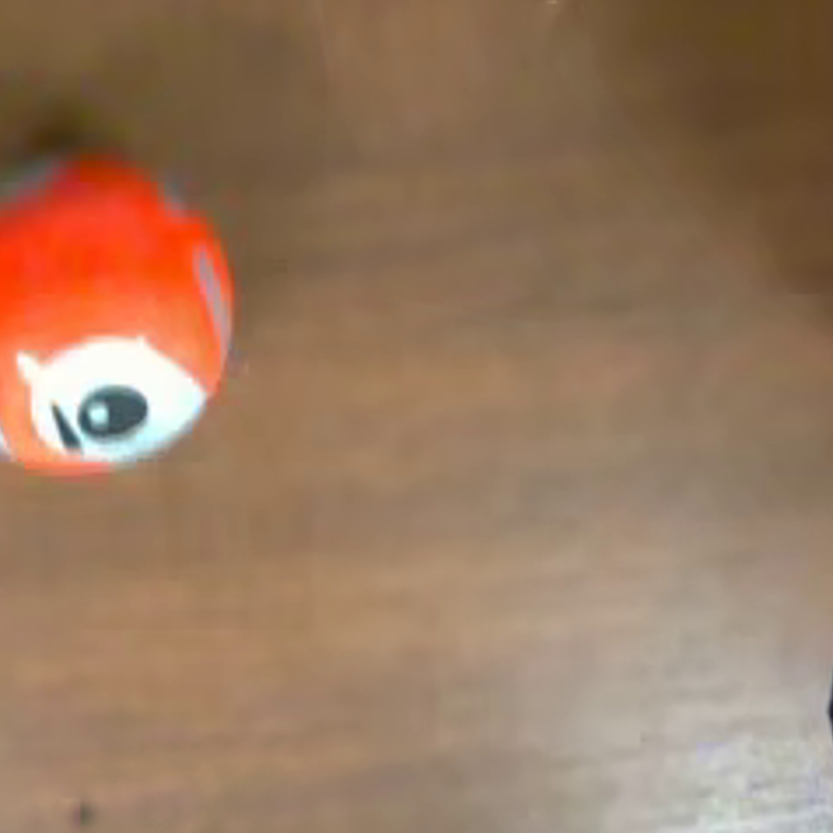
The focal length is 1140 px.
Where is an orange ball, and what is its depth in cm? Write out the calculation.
Pixel: (75, 288)
Edges: (73, 159), (73, 474)
Size in the image = 474 - 159 = 315 px
Physical size ~ 5.7 cm
Distance from the camera = focal length * physical size / size in the image = 1140 * 5.7 / 315 = 20.6 cm
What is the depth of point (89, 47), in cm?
24.8
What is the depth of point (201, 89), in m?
0.251
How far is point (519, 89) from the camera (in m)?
0.260
